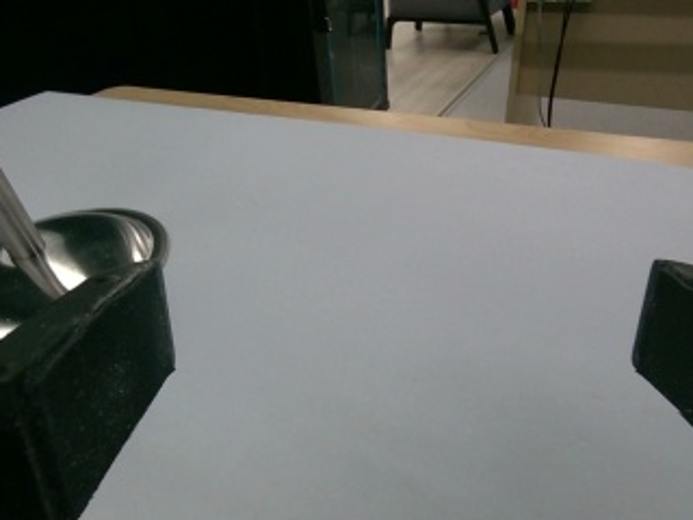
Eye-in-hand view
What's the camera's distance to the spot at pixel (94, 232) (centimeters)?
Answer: 31.8 cm
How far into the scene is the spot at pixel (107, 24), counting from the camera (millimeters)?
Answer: 1246 mm
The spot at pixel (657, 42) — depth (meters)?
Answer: 1.188 m
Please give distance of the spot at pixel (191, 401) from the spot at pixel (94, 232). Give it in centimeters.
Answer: 16.6 cm
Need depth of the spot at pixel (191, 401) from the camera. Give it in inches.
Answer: 8.3 in
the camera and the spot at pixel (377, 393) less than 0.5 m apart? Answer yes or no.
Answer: yes
